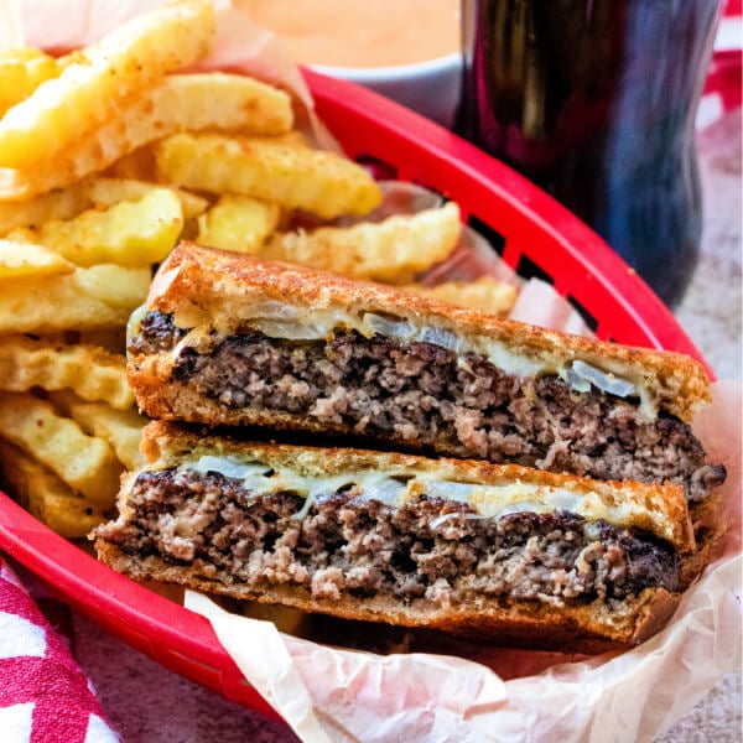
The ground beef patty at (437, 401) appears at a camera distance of 34.4 centimeters.
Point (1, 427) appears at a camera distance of 37.1 centimeters.
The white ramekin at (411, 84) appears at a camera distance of 49.5 centimeters.
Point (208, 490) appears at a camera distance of 33.6 centimeters.
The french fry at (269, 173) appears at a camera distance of 40.2 centimeters.
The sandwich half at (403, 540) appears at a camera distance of 33.3 centimeters.
